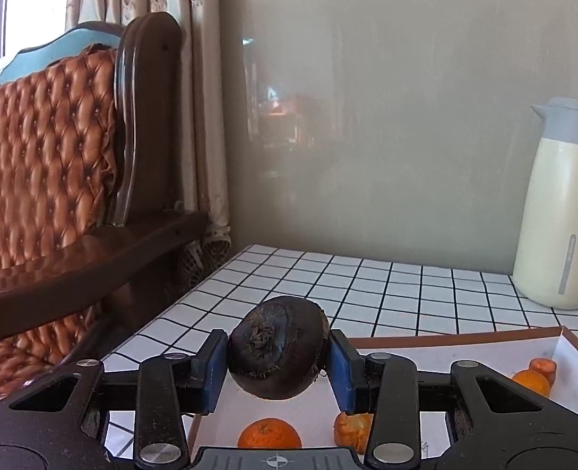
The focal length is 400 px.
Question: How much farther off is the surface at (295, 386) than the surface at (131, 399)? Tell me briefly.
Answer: 38 mm.

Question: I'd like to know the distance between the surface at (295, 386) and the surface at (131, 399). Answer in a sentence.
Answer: I get 58 mm.

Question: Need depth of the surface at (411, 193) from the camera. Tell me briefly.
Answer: 604 mm.

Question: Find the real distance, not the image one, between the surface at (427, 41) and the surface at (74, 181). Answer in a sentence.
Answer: It's about 579 mm.

